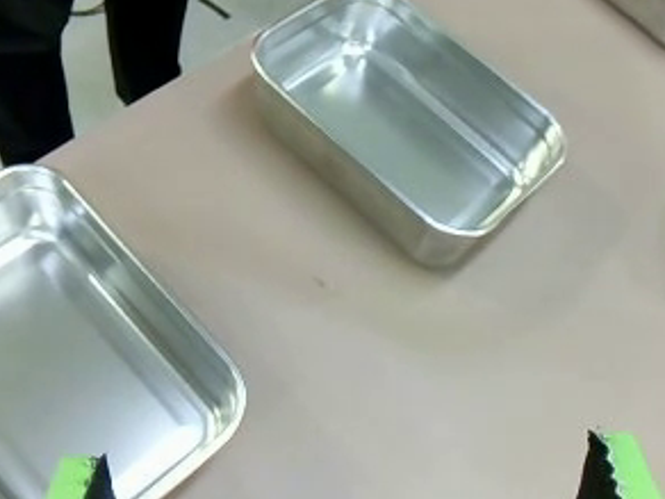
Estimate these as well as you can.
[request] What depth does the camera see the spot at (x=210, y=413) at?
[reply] about 42.1cm
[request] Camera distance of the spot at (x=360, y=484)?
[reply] about 42.5cm
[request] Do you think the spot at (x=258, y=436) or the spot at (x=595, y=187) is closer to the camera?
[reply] the spot at (x=258, y=436)
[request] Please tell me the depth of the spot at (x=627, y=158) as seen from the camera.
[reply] about 58.1cm
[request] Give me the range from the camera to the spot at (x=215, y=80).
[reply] about 53.3cm
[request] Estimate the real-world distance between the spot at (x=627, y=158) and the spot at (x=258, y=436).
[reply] about 34.1cm
